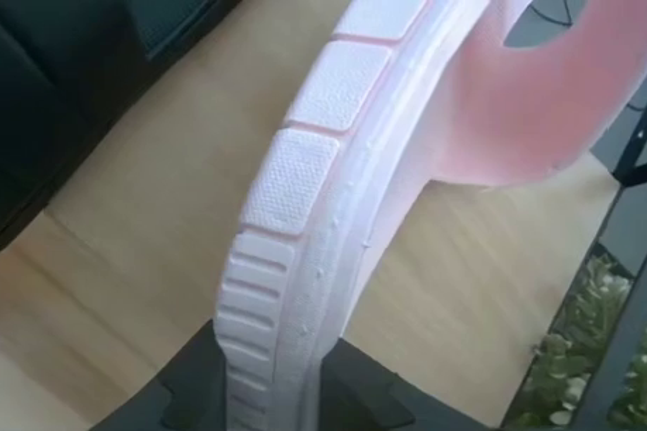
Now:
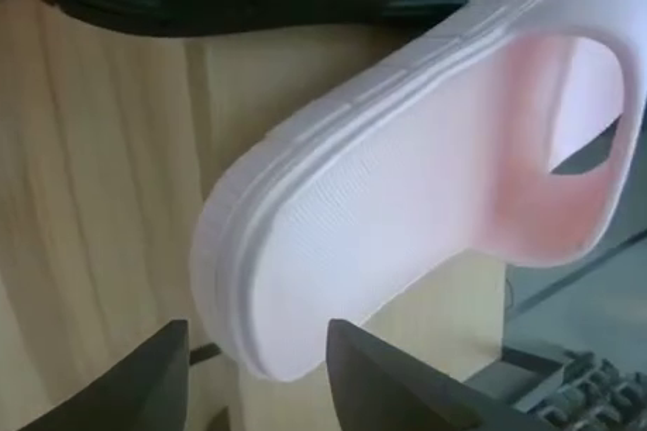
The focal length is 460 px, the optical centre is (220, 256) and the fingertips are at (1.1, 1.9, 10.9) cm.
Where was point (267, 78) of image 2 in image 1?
[132, 202]
